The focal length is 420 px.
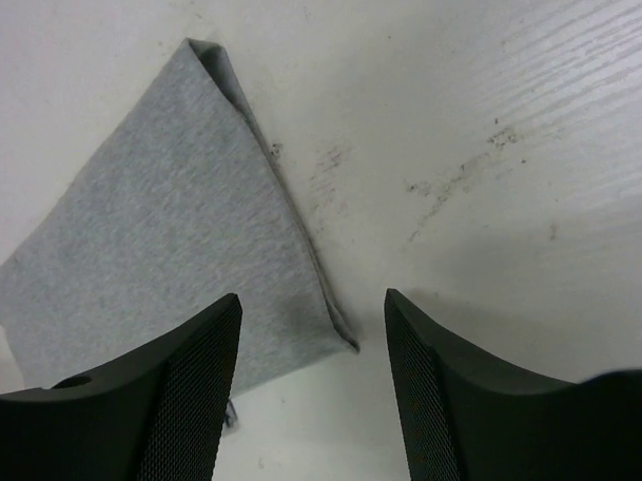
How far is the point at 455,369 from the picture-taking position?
0.078 m

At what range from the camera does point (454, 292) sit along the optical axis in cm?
15.1

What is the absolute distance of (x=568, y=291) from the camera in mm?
130

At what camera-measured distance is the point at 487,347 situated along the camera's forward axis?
0.484ft

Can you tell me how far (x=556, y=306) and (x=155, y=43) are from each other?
0.227 metres

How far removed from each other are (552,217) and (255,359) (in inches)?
6.13

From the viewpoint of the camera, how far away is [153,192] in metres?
0.243

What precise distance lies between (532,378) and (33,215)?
1.288 ft

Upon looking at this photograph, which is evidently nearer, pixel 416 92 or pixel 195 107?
pixel 416 92

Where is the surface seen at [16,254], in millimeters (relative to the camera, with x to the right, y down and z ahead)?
(-254, 12, 344)

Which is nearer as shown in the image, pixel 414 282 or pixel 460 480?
pixel 460 480

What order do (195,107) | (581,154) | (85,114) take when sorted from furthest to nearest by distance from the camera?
(85,114)
(195,107)
(581,154)

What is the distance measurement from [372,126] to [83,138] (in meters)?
0.218

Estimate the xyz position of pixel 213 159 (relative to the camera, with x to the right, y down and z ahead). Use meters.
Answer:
(-0.054, -0.041, 0.210)

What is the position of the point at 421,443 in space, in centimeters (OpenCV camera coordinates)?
(2.4, 4.8, 9.6)

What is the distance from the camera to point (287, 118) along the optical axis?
18.2cm

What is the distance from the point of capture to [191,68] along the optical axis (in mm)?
202

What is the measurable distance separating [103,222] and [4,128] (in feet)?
0.529

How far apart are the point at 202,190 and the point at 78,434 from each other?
175 mm

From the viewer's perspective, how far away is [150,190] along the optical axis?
0.800ft

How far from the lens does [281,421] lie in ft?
0.702

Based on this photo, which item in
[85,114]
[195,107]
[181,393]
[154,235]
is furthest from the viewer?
[85,114]

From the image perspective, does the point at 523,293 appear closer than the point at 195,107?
Yes
